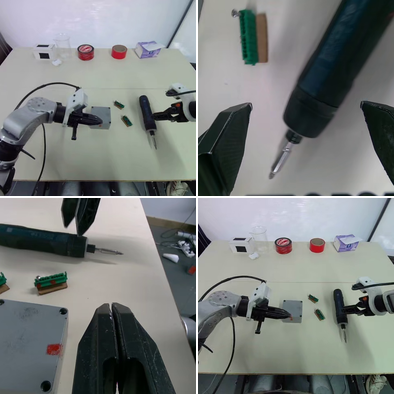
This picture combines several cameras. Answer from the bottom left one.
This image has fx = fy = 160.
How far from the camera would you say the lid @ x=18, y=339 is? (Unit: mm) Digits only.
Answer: 135
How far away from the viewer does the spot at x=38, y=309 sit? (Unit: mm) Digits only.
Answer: 155
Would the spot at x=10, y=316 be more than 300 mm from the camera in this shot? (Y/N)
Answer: N
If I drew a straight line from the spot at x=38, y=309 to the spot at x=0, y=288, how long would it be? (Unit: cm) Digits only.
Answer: 10.4
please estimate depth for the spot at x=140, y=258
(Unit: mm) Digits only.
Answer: 311
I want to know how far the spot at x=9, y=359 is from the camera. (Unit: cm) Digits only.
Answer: 12.4
